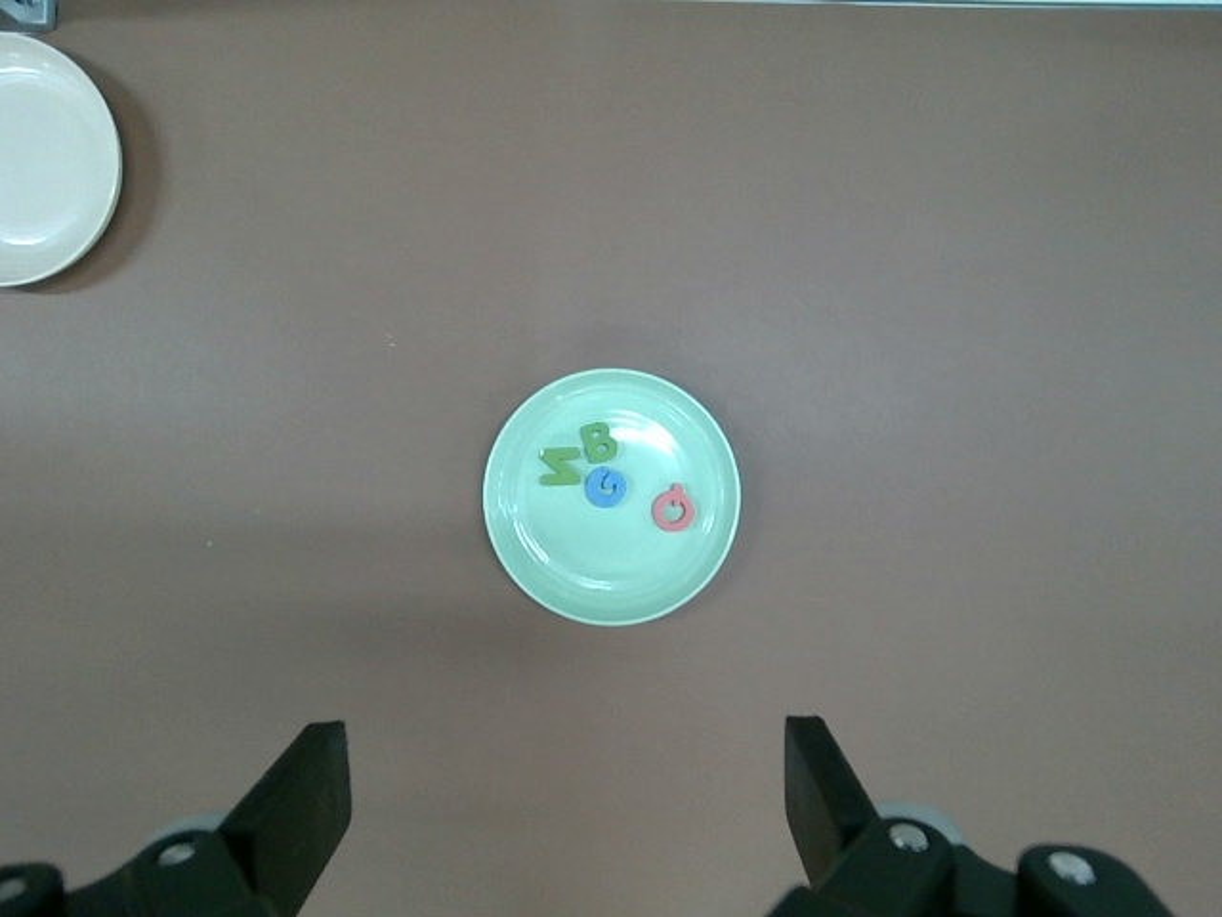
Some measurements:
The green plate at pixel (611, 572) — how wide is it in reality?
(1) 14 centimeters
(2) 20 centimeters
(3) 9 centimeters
(2) 20 centimeters
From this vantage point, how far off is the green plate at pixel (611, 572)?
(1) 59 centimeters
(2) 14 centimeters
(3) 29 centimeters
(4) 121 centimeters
(1) 59 centimeters
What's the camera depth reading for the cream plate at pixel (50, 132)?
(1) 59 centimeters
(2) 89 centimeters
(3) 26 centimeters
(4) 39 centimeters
(1) 59 centimeters
